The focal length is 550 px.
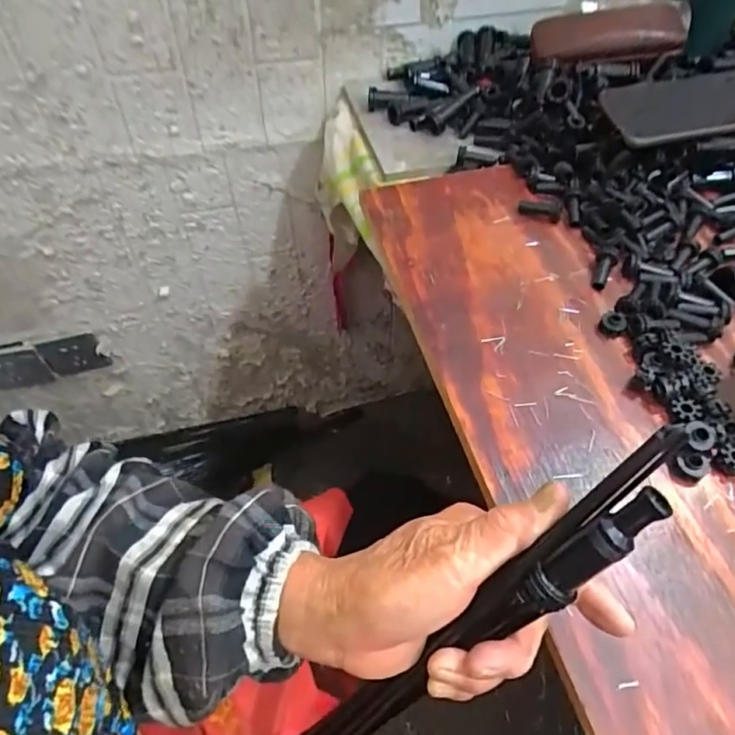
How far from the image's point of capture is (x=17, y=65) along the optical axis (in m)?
0.567

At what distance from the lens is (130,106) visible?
24.62 inches

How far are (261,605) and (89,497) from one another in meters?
0.109

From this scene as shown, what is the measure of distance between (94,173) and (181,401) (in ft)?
1.760

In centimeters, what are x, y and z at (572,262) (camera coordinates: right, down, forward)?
(17.6, -9.1, 46.1)

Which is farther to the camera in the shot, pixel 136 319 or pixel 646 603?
pixel 136 319

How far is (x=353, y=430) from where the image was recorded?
1.293 meters

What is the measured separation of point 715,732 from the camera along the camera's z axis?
265 millimetres

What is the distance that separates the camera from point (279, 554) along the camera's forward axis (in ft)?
0.891

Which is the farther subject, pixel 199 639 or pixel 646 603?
pixel 646 603

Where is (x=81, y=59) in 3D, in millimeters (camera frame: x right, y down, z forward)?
(-298, -322, 577)

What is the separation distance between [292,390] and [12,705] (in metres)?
0.999

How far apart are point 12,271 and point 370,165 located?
522 mm

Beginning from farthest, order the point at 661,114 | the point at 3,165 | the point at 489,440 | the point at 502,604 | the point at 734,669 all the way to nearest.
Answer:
the point at 3,165
the point at 661,114
the point at 489,440
the point at 734,669
the point at 502,604

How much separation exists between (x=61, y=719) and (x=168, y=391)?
908 mm

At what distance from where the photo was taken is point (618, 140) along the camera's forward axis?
494 mm

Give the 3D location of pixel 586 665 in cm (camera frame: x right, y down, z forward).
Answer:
(11.2, 15.2, 27.9)

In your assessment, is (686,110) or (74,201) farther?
(74,201)

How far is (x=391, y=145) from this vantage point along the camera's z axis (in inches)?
23.60

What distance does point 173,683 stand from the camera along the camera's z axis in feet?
0.862

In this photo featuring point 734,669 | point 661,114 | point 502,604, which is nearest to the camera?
point 502,604

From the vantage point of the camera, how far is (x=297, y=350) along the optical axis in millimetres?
1097

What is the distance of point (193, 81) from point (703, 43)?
0.623m
